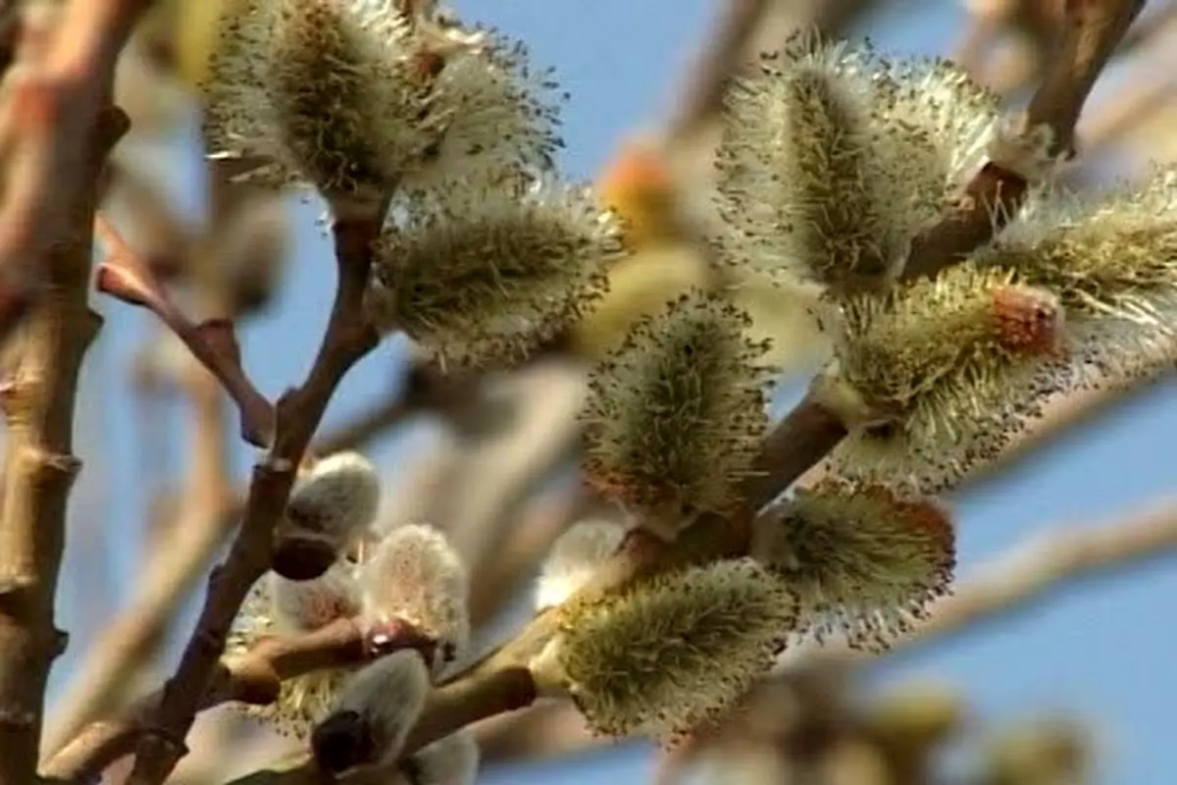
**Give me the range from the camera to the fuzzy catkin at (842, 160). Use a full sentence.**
Looking through the camera, the fuzzy catkin at (842, 160) is about 45.8 centimetres away.

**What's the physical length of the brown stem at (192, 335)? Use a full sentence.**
The real-world length of the brown stem at (192, 335) comes to approximately 2.9 centimetres.

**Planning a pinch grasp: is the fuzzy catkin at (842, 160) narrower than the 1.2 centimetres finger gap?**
No.

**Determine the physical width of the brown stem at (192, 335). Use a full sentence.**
A grasp on the brown stem at (192, 335) requires a jaw opening of about 0.6 centimetres.

